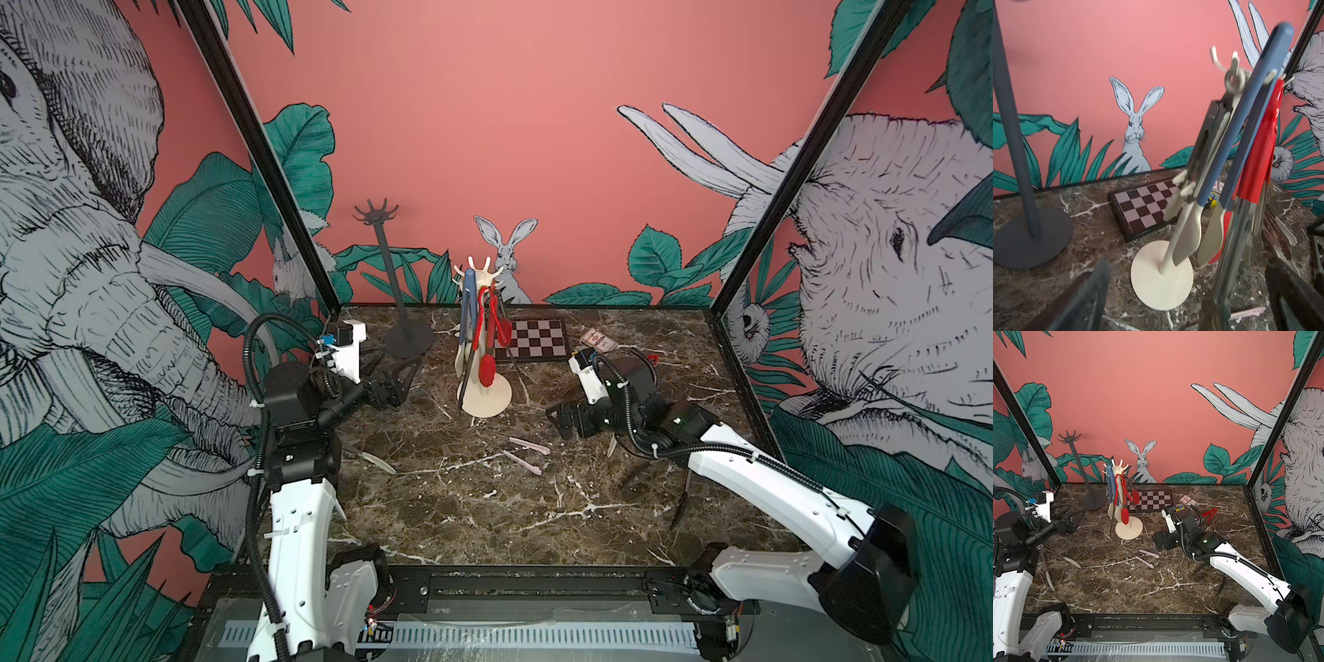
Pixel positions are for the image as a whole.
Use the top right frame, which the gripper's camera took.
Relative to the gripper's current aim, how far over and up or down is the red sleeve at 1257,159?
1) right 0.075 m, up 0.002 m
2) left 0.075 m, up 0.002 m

1

